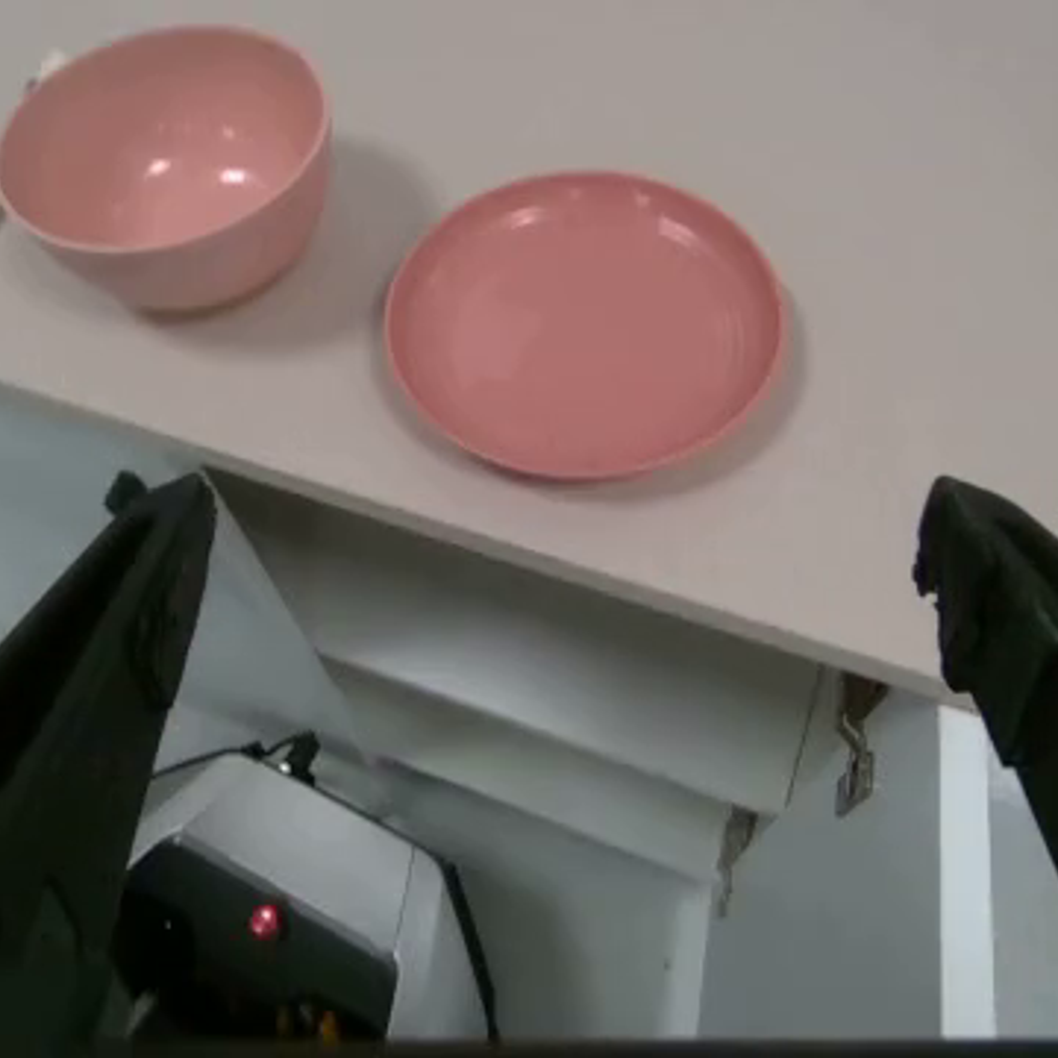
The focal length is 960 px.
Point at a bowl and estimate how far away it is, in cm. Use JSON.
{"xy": [163, 151], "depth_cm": 46.0}
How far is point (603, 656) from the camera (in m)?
0.717
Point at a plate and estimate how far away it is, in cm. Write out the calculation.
Pixel: (586, 318)
Endpoints: (386, 326), (783, 326)
Size in the image = 783 − 386 = 397 px
Physical size ≈ 16.7 cm
Distance from the camera = focal length × physical size / size in the image = 960 × 16.7 / 397 = 40.4 cm
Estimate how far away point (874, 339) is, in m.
0.406
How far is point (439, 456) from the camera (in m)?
0.397
